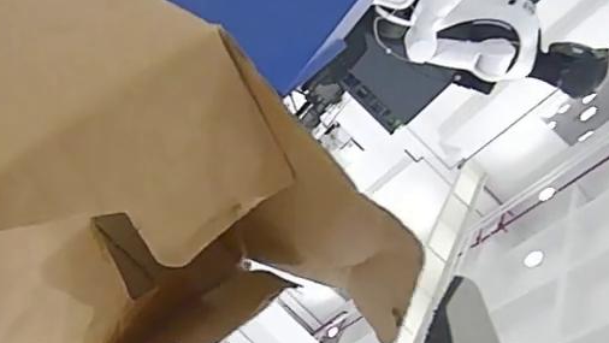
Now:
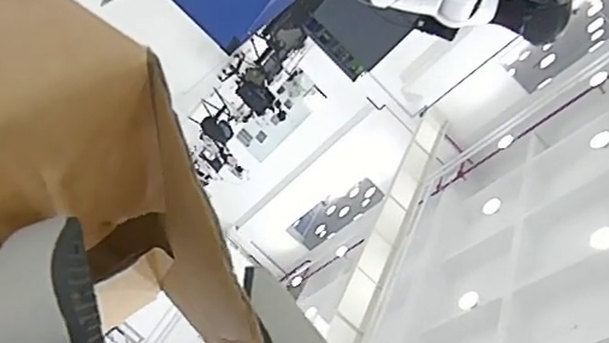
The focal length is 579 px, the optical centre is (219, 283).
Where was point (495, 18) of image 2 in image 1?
[532, 72]
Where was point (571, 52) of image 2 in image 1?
out of view
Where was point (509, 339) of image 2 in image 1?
out of view
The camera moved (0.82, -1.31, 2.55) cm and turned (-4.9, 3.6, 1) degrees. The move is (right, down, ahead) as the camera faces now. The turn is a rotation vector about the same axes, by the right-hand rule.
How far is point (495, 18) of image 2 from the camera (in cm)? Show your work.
Match in image 1: (532, 72)
Lens distortion: too large to triangulate
Depth by eye ~ 208.8 cm
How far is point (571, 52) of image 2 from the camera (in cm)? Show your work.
Match in image 1: out of view, so can't triangulate
Depth by eye ~ 780.9 cm
